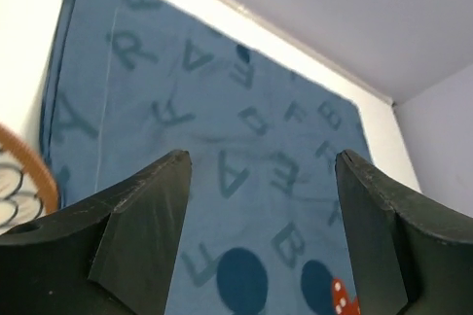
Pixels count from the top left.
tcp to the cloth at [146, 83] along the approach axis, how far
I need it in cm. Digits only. 22.0
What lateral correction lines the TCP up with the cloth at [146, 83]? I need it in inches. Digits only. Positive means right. -5.7
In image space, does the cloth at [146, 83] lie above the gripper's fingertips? yes
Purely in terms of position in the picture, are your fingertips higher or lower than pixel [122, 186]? higher
